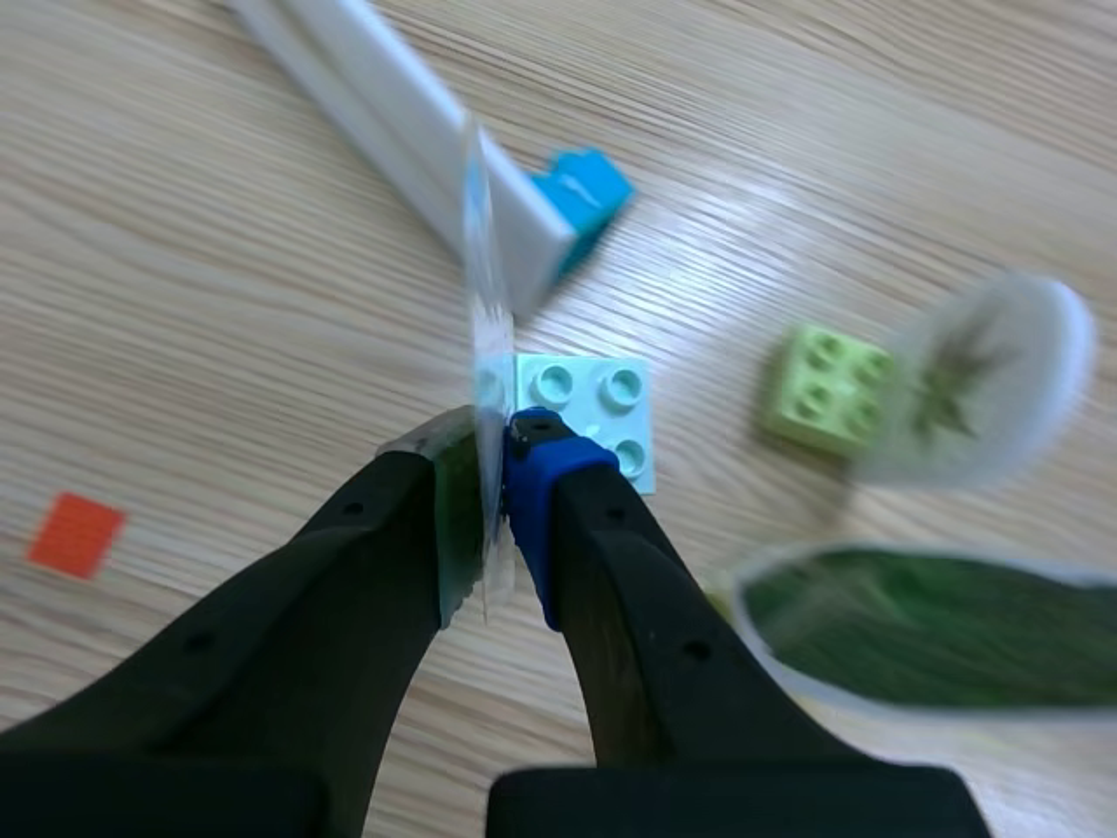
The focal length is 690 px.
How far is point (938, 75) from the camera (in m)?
0.27
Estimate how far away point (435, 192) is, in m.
0.21
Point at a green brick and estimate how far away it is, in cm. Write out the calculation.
Location: (831, 376)
Opposite edges: (811, 447), (846, 337)
Span in pixels = √((846 − 811)² + (447 − 337)²) = 115 px
Physical span ≈ 3.7 cm
Distance = focal length × physical span / span in pixels = 690 × 3.7 / 115 = 22.2 cm
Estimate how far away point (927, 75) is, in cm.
26.5
